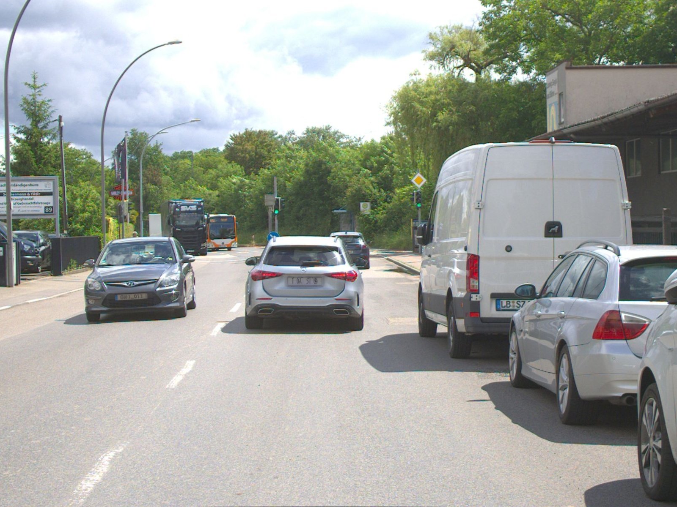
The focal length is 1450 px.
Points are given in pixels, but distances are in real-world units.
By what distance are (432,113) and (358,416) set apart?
64.9 m

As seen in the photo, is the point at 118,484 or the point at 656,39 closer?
the point at 118,484

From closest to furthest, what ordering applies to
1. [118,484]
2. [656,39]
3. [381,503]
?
[381,503], [118,484], [656,39]

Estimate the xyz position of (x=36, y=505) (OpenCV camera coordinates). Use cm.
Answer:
(-167, 138, 799)

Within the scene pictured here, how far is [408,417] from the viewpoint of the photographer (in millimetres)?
11906

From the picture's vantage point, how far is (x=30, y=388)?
13899 millimetres

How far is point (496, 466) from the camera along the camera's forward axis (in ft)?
31.5

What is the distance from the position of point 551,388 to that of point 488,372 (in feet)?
5.49

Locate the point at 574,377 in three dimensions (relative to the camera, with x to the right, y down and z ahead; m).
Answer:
(1.87, 0.99, 11.56)

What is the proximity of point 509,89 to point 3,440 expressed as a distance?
6727 cm

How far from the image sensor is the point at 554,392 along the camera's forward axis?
1376 centimetres

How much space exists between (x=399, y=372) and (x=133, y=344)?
4.91 m

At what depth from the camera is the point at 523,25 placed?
255 feet

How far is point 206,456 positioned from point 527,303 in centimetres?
711

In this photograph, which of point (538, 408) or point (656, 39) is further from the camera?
point (656, 39)

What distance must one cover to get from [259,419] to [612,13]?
2360 inches

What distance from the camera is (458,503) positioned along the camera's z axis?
8.28 meters

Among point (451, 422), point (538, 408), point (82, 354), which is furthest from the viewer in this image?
point (82, 354)

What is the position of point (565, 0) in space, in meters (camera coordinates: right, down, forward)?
(11.02, -12.18, 70.37)

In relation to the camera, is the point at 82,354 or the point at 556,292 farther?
the point at 82,354

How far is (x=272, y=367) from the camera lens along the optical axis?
1596 cm

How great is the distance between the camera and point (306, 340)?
1988 centimetres

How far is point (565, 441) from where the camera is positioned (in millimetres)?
10614
